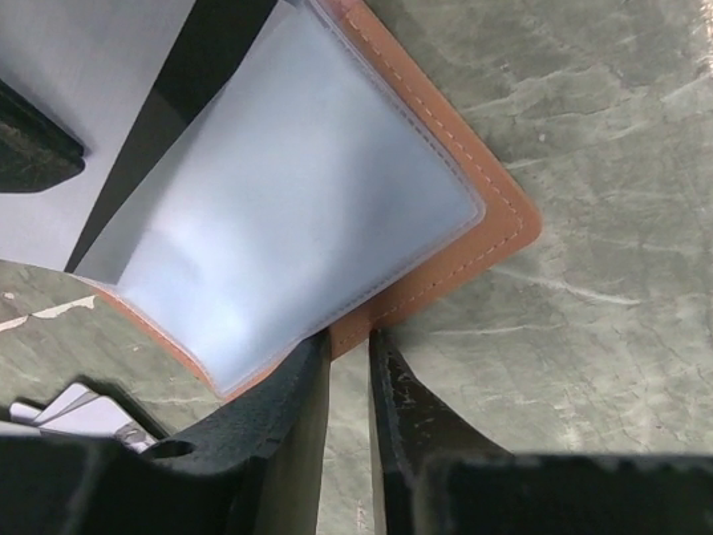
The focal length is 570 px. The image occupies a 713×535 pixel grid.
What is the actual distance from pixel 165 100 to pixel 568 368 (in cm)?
11.3

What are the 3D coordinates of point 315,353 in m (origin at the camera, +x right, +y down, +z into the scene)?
(-0.009, 0.018, 0.120)

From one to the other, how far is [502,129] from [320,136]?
0.037 metres

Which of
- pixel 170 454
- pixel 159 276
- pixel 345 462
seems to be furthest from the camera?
pixel 345 462

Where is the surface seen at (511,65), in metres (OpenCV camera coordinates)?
(0.030, -0.039, 0.111)

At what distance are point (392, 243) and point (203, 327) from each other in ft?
0.189

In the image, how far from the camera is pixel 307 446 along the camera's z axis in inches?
3.76

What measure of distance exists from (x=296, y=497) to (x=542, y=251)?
78 mm

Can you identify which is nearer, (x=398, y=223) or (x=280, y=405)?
(x=280, y=405)

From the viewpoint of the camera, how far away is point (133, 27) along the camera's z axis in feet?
0.327

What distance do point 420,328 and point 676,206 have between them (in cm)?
6.5

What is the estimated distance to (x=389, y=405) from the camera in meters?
0.092

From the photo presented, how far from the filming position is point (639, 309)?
0.434 ft

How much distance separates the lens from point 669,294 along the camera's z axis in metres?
0.129

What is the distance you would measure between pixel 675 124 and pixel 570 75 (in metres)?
0.023

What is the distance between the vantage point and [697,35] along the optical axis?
0.334 ft

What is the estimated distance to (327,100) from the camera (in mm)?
115

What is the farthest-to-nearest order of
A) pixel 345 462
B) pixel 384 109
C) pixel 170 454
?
pixel 345 462 > pixel 384 109 > pixel 170 454

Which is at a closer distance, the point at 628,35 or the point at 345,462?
the point at 628,35

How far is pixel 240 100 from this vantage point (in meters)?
0.117

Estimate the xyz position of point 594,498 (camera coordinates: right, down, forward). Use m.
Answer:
(0.013, 0.013, 0.031)

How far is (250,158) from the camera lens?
0.406ft

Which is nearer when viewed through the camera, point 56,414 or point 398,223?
point 398,223
